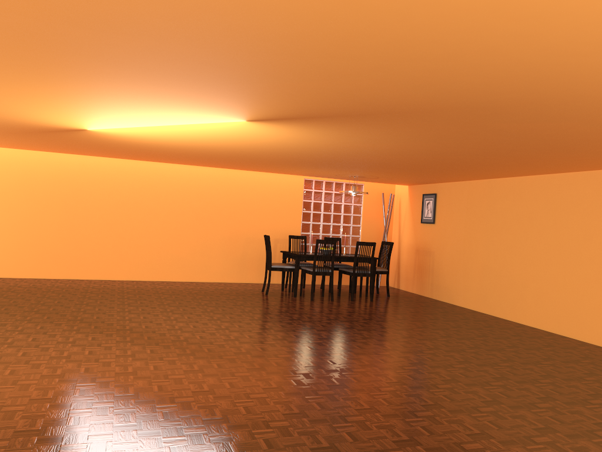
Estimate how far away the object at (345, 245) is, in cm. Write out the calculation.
Opposite edges: (344, 234), (344, 254)
Actual size ≈ 28.6 cm
Size in pixels = 254 − 234 = 20 px
Focal length ≈ 520 px
Distance from the camera = focal length × actual size / size in pixels = 520 × 28.6 / 20 = 743.6 cm
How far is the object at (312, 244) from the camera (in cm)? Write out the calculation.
Opposite edges: (311, 232), (311, 253)
Actual size ≈ 29.6 cm
Size in pixels = 253 − 232 = 21 px
Distance from the camera = focal length × actual size / size in pixels = 520 × 29.6 / 21 = 733.0 cm
